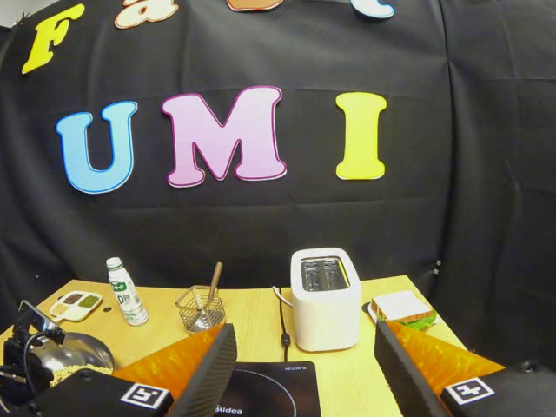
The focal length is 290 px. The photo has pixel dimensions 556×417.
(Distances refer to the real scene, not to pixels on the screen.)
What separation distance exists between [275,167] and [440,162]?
592mm

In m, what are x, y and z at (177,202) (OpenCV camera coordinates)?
(-0.310, -0.019, 0.824)

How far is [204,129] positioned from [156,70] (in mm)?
285

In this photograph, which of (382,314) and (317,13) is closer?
(382,314)

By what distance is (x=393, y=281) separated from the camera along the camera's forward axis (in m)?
0.72

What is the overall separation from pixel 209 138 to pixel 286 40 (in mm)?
429

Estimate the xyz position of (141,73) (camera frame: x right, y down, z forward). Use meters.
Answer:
(-0.447, -0.480, 0.716)

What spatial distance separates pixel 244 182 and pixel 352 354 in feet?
1.96

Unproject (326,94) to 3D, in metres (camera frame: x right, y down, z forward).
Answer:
(0.142, -0.398, 0.784)

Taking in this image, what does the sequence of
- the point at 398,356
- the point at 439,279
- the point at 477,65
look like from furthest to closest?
the point at 439,279 > the point at 477,65 > the point at 398,356

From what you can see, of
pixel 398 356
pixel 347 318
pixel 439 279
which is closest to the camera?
pixel 398 356

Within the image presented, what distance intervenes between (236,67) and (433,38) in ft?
2.48

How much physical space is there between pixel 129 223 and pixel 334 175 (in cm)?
68.2

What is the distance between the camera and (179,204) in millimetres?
826

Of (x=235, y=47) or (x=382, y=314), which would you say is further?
(x=235, y=47)

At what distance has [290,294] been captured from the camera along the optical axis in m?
0.73

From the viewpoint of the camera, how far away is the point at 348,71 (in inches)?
30.36

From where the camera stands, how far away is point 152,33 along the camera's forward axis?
0.68 metres

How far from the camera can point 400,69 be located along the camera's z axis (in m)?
0.78

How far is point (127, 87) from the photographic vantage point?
71.9cm

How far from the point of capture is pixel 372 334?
50.9 cm

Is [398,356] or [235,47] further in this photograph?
[235,47]

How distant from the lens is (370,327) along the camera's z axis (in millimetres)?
539
